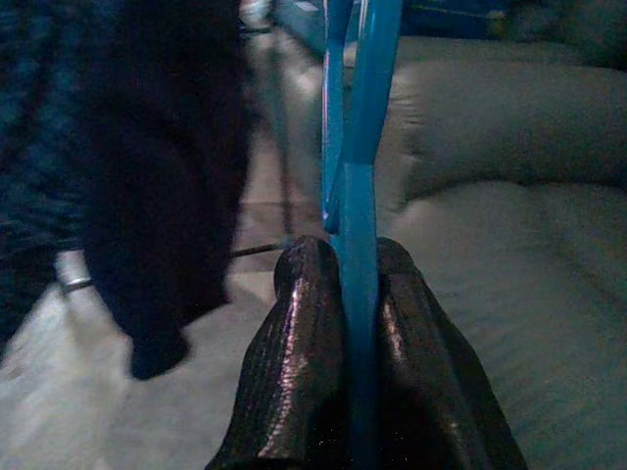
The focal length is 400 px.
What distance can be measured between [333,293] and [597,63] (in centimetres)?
107.3

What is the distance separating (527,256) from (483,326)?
13.8cm

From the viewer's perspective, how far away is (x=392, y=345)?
6.2 centimetres

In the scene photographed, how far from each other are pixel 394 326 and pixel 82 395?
0.98 meters

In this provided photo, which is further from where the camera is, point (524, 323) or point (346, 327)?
point (524, 323)

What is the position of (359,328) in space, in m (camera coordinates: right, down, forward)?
(0.008, 0.017, 0.068)

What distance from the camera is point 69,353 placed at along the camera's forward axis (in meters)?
0.87

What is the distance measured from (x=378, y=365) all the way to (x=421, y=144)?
513mm

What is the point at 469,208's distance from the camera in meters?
0.55

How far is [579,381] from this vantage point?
38.7 centimetres

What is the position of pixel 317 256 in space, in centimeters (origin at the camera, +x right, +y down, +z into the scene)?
(0.1, 0.5, 7.9)

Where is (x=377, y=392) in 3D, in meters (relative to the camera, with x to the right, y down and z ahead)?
(0.010, 0.026, 0.065)

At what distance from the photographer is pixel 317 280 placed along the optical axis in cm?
7.1

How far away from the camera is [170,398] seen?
83.7 centimetres

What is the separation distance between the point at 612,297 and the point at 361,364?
577mm

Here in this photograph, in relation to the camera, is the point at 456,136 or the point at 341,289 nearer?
the point at 341,289

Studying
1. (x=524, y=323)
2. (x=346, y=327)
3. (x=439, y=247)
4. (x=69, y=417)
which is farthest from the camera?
(x=69, y=417)

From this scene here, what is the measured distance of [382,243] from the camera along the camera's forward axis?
0.09 meters

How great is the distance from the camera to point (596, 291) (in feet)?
1.67

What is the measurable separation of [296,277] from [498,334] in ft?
1.40

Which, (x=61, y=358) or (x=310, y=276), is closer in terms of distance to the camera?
(x=310, y=276)

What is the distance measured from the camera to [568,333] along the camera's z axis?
0.43 metres

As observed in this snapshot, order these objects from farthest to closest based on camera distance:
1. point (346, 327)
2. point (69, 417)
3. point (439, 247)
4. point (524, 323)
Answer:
1. point (69, 417)
2. point (439, 247)
3. point (524, 323)
4. point (346, 327)
